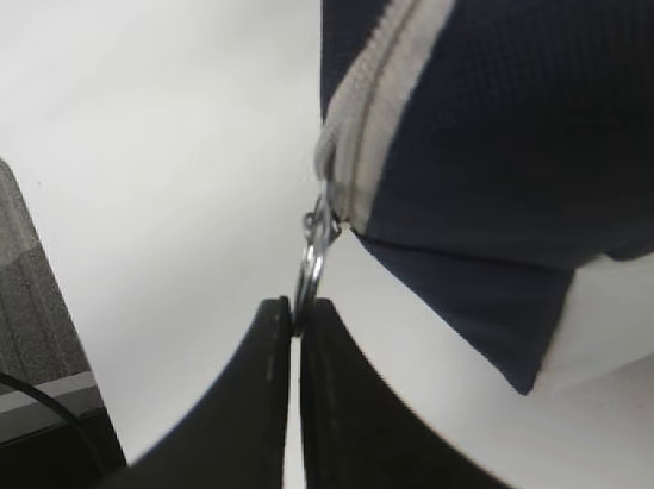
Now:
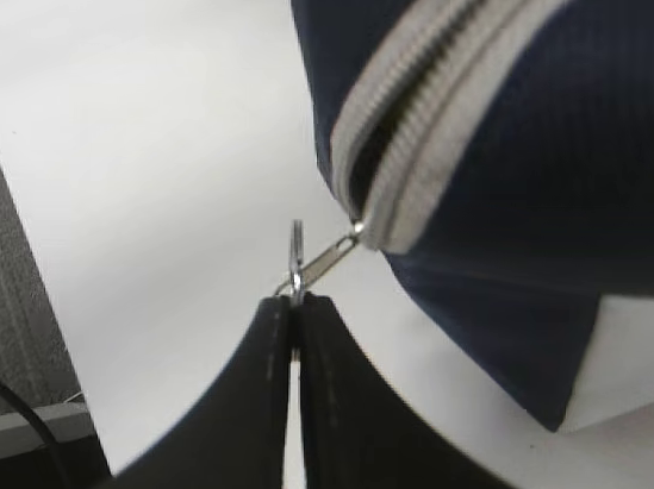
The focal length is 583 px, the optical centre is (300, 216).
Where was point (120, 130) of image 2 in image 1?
[129, 170]
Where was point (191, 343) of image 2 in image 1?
[198, 373]
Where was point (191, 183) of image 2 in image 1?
[193, 224]
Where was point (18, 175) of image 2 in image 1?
[41, 214]
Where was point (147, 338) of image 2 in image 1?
[160, 368]
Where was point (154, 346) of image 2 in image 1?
[166, 376]
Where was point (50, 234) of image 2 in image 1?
[73, 272]
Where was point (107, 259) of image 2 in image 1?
[123, 296]
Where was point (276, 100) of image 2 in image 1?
[268, 141]
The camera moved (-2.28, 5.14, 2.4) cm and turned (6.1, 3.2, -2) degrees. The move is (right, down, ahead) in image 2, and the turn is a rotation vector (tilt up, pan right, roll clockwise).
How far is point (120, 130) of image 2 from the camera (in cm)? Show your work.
Same point in image 1: (129, 170)
Lens distortion: small
Without the rotation = (129, 170) rotated by (-6.1, -3.2, 2) degrees = (94, 225)
Shift in y = 225 - 130 = 95 px
Pixels from centre = 225 - 216 = 9 px
Depth = (focal length * move down - pixels from centre * move ahead) / shift = (583 * 5.14 - 9 * 2.4) / 95 = (2996.62 - 21.6) / 95 = 2975.02 / 95 = 31.3 cm
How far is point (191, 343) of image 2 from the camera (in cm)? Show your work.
Same point in image 1: (198, 373)
Lens distortion: small
Without the rotation = (198, 373) rotated by (-6.1, -3.2, 2) degrees = (153, 440)
Shift in y = 440 - 343 = 97 px
Pixels from centre = 440 - 216 = 224 px
Depth = (focal length * move down - pixels from centre * move ahead) / shift = (583 * 5.14 - 224 * 2.4) / 97 = (2996.62 - 537.6) / 97 = 2459.02 / 97 = 25.4 cm
